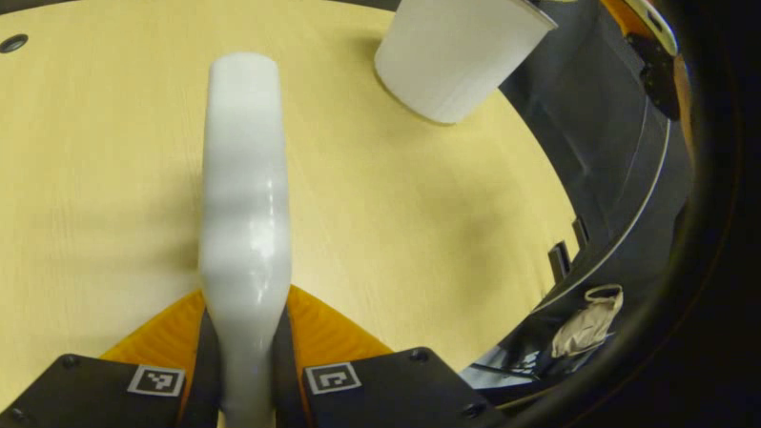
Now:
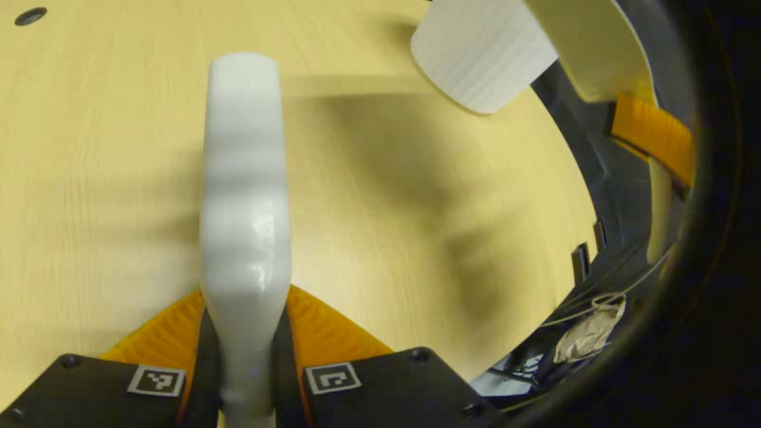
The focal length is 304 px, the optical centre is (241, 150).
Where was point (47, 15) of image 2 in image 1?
[28, 42]
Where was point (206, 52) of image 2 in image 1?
[178, 76]
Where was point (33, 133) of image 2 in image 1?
[24, 155]
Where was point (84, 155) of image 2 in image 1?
[70, 175]
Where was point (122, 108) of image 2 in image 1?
[102, 131]
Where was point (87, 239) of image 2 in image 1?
[75, 249]
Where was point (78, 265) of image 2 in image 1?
[69, 272]
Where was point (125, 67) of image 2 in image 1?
[104, 92]
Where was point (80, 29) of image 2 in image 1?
[62, 55]
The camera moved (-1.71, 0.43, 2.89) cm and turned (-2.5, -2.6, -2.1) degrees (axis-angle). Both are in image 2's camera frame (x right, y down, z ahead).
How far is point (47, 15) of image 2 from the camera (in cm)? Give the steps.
In image 1: (28, 42)
Lens distortion: too large to triangulate
Depth ≈ 33.8 cm
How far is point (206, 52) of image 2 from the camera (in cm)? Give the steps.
In image 1: (178, 76)
Lens distortion: too large to triangulate
Depth ≈ 31.7 cm
